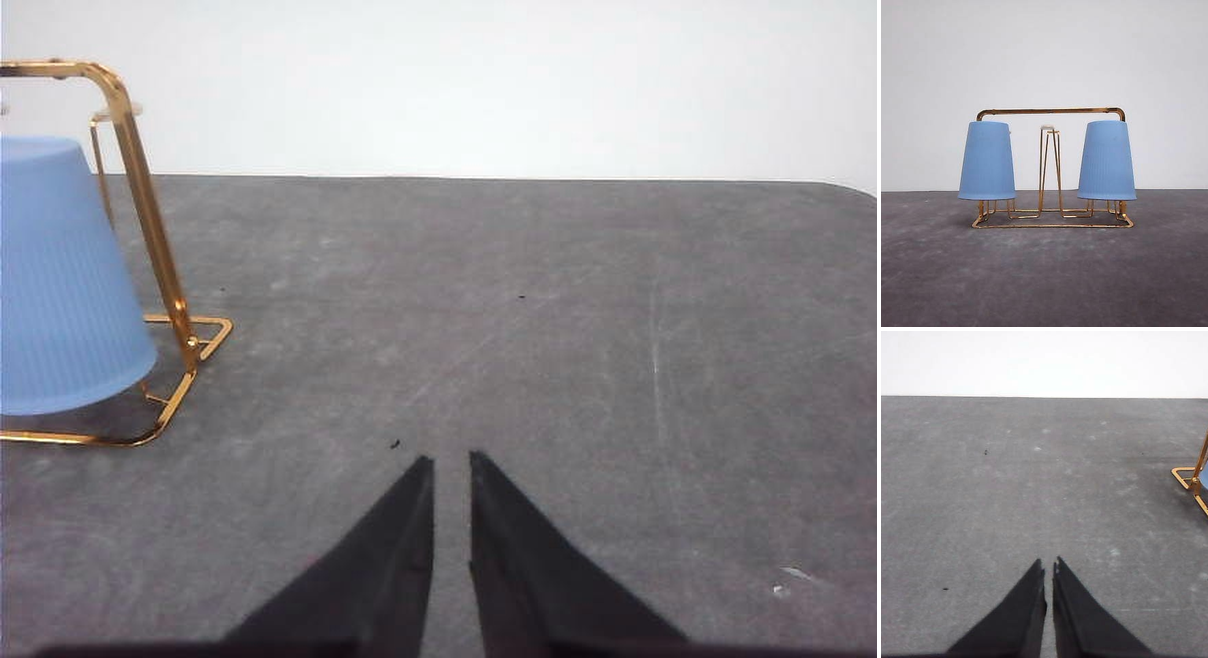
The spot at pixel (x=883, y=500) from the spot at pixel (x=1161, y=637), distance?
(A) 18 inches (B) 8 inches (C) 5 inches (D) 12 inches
D
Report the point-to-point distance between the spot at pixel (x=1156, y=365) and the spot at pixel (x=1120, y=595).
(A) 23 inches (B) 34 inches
A
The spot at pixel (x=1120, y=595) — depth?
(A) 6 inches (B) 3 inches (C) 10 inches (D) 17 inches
C
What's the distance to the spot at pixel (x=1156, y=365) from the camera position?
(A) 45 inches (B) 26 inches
B
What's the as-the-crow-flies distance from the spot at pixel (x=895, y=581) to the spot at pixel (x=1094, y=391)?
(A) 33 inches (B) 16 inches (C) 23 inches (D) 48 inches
C
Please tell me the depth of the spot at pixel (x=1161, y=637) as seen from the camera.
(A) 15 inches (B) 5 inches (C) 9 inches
C
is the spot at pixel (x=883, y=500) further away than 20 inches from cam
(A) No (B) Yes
A
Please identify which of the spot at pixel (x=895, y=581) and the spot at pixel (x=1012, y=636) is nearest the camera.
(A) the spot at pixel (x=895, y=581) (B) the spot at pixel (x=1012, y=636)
B
